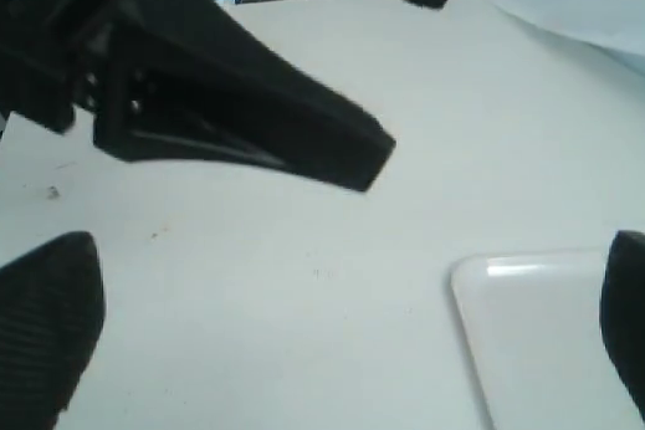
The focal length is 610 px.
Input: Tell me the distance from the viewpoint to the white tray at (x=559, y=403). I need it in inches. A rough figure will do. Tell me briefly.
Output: Maybe 14 inches.
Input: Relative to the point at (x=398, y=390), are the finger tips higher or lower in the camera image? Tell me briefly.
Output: In the camera image, the finger tips appear higher than the point at (x=398, y=390).
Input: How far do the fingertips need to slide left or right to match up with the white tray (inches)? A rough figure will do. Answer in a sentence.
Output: It comes to 5 inches to the right.
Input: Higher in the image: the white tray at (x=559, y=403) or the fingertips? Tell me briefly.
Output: The fingertips are higher in the image.
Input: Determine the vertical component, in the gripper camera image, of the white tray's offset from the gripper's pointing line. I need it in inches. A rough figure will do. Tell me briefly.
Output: 8 inches down in the wrist view.
